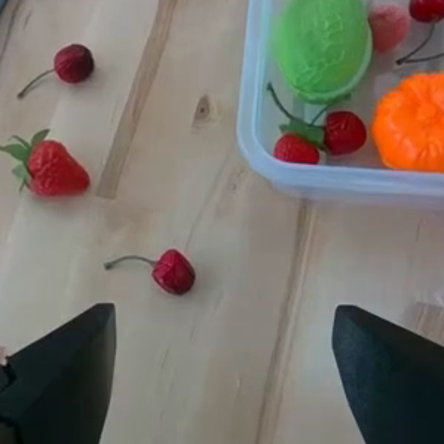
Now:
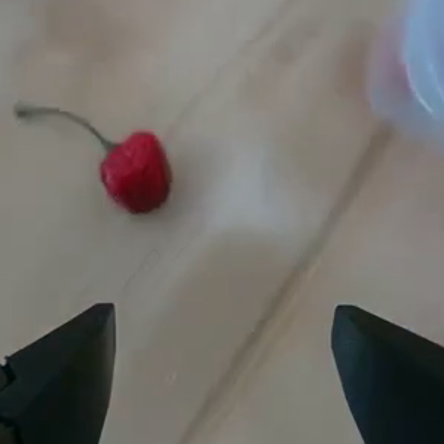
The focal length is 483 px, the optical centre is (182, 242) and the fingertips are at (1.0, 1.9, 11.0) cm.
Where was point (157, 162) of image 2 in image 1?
[180, 261]
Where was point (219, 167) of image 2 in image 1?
[218, 256]
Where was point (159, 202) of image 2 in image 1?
[191, 284]
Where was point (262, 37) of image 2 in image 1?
[217, 185]
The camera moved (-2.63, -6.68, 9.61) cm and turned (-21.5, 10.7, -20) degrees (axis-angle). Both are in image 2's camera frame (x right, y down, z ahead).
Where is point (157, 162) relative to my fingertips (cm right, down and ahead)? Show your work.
Same point in image 1: (180, 261)
Lens distortion: small
Corrected for the turn = (180, 261) rotated by (21.5, -10.7, 20) degrees = (113, 57)
Parallax in y = 57 - 162 = -105 px
Pixels from centre = 57 - 242 = -185 px
Depth = (focal length * move down - pixels from centre * move ahead) / parallax = (483 * (-6.68) - (-185) * 9.61) / (-105) = (-3226.44 - (-1777.85)) / (-105) = -1448.59 / (-105) = 13.8 cm
Right of the camera = (x - centre x) * depth / focal length = (157 - 182) * 13.8 / 483 = -0.7 cm
Down from the camera = (y - centre y) * depth / focal length = (162 - 242) * 13.8 / 483 = -2.3 cm
Offset = (right, down, depth) - fingertips = (-0.7, -2.3, 13.8) - (1.0, 1.9, 11.0) = (-1.7, -4.2, 2.8) cm
Would closing now pinch that exact spot? no
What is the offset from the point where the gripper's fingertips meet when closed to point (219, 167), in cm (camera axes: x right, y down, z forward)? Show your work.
Same point in image 1: (218, 256)
Lens distortion: small
Corrected for the turn = (218, 256) rotated by (21.5, -10.7, 20) degrees = (154, 67)
Parallax in y = 67 - 167 = -100 px
Pixels from centre = 67 - 242 = -175 px
Depth = (focal length * move down - pixels from centre * move ahead) / parallax = (483 * (-6.68) - (-175) * 9.61) / (-100) = (-3226.44 - (-1681.75)) / (-100) = -1544.69 / (-100) = 15.4 cm
Right of the camera = (x - centre x) * depth / focal length = (219 - 182) * 15.4 / 483 = 1.2 cm
Down from the camera = (y - centre y) * depth / focal length = (167 - 242) * 15.4 / 483 = -2.4 cm
Offset = (right, down, depth) - fingertips = (1.2, -2.4, 15.4) - (1.0, 1.9, 11.0) = (0.2, -4.3, 4.4) cm
Would closing now pinch that exact spot? no
